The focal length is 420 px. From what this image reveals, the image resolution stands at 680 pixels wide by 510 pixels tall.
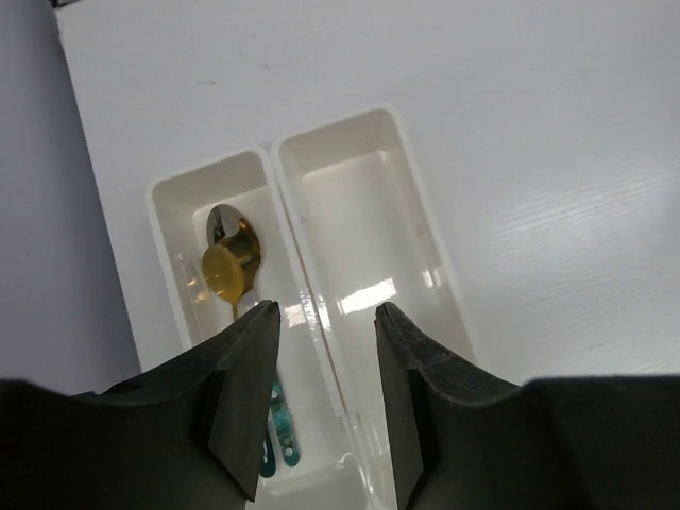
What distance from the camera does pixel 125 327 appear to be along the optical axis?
0.361 m

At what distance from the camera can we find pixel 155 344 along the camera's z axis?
0.352m

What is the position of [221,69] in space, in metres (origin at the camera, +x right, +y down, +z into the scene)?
(-0.112, -0.176, 0.379)

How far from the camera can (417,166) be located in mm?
289

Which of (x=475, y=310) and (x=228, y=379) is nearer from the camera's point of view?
(x=228, y=379)

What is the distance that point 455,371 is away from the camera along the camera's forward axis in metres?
0.082

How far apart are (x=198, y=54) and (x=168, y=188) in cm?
15.4

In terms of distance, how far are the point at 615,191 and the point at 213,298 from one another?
0.340 meters

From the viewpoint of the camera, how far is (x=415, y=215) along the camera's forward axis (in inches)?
12.80

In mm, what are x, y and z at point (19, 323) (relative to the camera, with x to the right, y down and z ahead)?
(-225, 44, 287)

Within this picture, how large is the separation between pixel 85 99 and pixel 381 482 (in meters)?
0.419

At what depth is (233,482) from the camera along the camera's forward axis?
3.32 inches

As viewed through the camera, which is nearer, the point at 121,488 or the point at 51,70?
the point at 121,488

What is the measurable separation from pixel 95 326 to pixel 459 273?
30.9 centimetres

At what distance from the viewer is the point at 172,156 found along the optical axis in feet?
1.224

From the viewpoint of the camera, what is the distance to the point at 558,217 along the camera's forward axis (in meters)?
0.333

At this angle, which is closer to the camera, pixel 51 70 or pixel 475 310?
pixel 475 310

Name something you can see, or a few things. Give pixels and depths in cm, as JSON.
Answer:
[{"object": "gold spoon", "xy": [225, 269], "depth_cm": 33.1}]
